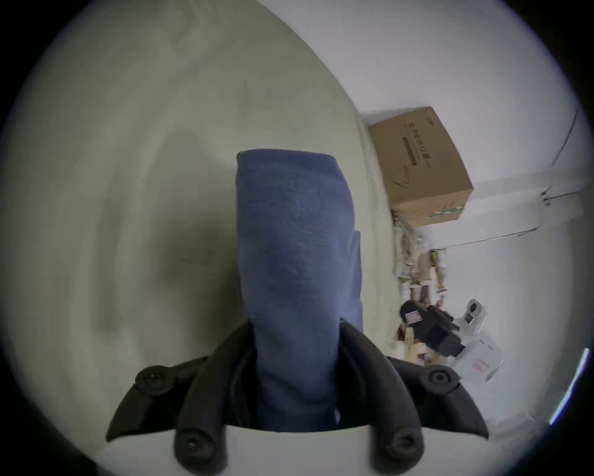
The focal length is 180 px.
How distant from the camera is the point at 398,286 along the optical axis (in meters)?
0.76

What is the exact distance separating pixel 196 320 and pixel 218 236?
2.49 inches

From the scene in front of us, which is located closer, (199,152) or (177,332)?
(177,332)

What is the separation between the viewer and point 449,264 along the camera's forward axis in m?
2.28

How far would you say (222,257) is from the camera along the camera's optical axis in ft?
0.41

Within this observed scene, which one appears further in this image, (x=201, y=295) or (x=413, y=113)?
(x=413, y=113)

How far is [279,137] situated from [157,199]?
0.16m

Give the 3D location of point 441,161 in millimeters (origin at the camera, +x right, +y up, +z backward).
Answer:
(766, 411, -670)

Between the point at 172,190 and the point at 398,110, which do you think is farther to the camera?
the point at 398,110

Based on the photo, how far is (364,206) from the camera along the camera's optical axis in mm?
429

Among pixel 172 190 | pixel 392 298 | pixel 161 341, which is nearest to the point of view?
pixel 161 341

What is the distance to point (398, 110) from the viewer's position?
0.80 meters

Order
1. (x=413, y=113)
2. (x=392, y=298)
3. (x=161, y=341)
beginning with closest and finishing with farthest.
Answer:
(x=161, y=341) < (x=392, y=298) < (x=413, y=113)

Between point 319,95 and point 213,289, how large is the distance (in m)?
0.49

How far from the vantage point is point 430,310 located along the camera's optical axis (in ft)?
0.65

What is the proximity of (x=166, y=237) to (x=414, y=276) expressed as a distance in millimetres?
1115

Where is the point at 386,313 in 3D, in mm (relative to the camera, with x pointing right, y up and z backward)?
(299, -250, -505)

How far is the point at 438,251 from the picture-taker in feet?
7.87

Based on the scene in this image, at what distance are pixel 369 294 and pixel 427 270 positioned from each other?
5.675 feet

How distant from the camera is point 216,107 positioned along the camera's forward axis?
5.04 inches

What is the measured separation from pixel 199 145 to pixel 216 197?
48mm

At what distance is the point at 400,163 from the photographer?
82.3 centimetres

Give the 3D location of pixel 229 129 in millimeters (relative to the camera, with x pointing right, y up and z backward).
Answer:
(-65, 105, -140)
